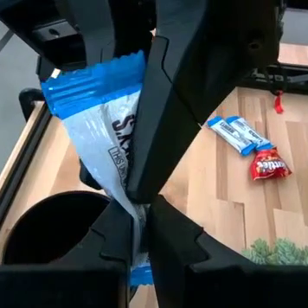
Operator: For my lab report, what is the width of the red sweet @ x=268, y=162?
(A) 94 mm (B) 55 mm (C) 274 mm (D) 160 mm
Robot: B
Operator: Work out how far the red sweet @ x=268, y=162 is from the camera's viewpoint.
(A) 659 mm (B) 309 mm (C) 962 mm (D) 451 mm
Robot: D
